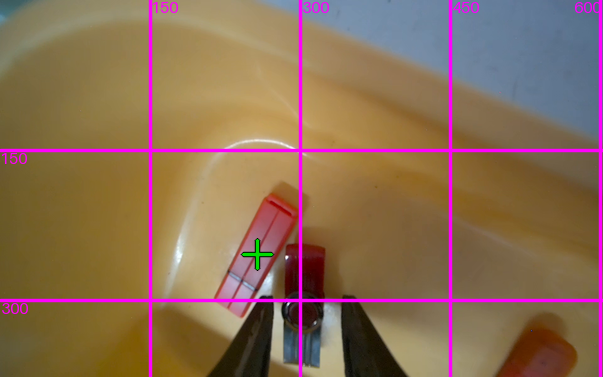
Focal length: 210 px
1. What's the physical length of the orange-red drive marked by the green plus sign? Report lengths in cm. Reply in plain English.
The longest visible dimension of the orange-red drive marked by the green plus sign is 5.6 cm.
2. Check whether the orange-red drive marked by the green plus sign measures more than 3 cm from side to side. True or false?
false
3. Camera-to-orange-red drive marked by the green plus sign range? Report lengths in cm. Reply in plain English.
The camera's distance to the orange-red drive marked by the green plus sign comes out to 9.4 cm.
